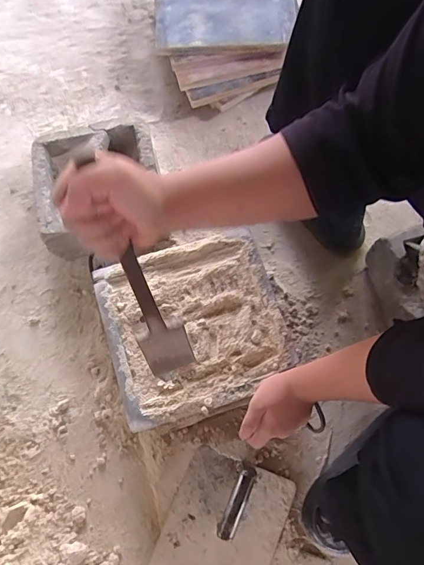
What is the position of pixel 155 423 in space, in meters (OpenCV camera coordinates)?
(-0.073, 0.185, 0.492)

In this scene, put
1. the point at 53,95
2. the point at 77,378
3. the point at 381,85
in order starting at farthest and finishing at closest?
the point at 53,95
the point at 77,378
the point at 381,85

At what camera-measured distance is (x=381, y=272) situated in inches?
25.70

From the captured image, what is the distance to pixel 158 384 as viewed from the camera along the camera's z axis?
511 millimetres

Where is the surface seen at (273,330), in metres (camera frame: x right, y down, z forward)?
(0.084, 0.068, 0.536)

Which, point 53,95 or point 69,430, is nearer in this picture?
point 69,430

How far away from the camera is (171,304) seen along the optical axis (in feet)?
1.81

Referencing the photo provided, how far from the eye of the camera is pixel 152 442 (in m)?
0.57

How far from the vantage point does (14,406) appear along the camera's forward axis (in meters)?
0.62

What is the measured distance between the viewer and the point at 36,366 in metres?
0.65

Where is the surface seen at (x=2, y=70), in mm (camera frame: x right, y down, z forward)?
(-421, -416, 855)

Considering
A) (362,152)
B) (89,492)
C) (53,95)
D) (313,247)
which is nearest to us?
(362,152)

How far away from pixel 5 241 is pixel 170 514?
1.803 ft

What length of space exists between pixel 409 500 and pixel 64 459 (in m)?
0.52

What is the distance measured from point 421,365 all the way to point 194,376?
299mm

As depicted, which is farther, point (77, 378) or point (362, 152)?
point (77, 378)

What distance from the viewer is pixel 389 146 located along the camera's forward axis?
35.1 cm

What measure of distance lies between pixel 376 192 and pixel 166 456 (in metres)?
0.46

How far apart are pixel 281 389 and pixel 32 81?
788mm

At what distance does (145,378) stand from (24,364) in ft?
0.85

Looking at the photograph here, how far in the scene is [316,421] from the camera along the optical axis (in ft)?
1.79

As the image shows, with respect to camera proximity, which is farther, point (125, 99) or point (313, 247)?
point (125, 99)

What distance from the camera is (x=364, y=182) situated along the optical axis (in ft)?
1.22
